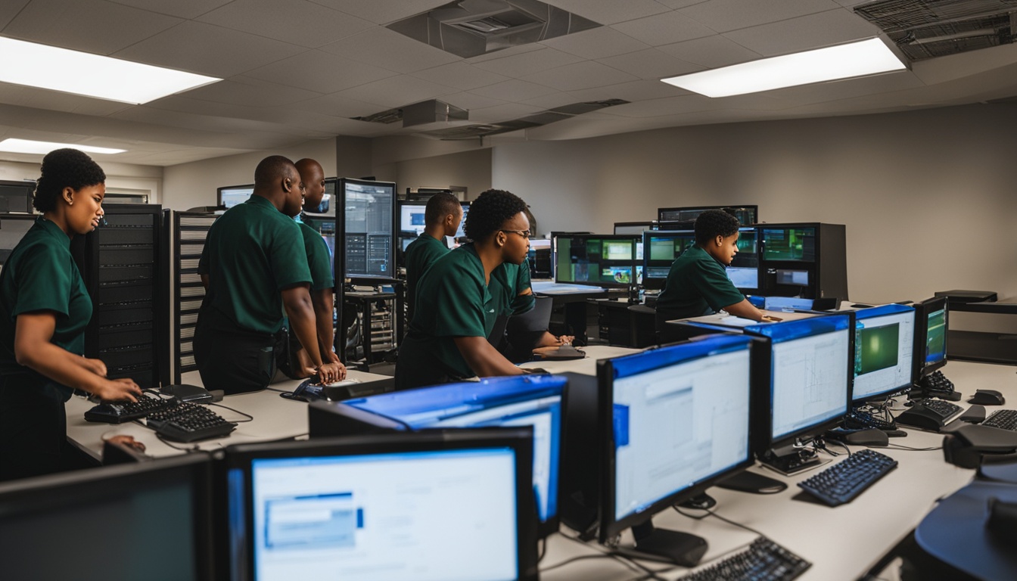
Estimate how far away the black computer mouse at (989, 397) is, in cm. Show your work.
Edges: (968, 400), (1005, 402)
Actual size ≈ 14.7 cm
Size in the image = √((1005 - 968)² + (402 - 400)²) = 37 px
Focal length ≈ 680 px
Depth = focal length · actual size / size in the image = 680 · 14.7 / 37 = 270.2 cm
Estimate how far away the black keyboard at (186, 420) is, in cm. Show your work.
Edges: (146, 423), (235, 424)
Actual size ≈ 25.5 cm
Size in the image = √((235 - 146)² + (424 - 423)²) = 89 px
Depth = focal length · actual size / size in the image = 680 · 25.5 / 89 = 194.8 cm
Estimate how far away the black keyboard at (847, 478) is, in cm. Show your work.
Edges: (814, 498), (889, 456)
Actual size ≈ 22.7 cm
Size in the image = √((889 - 814)² + (498 - 456)²) = 86 px
Depth = focal length · actual size / size in the image = 680 · 22.7 / 86 = 179.5 cm
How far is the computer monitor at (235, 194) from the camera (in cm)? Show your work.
Edges: (216, 196), (252, 192)
Actual size ≈ 37.0 cm
Size in the image = √((252 - 216)² + (196 - 192)²) = 36 px
Depth = focal length · actual size / size in the image = 680 · 37.0 / 36 = 698.9 cm
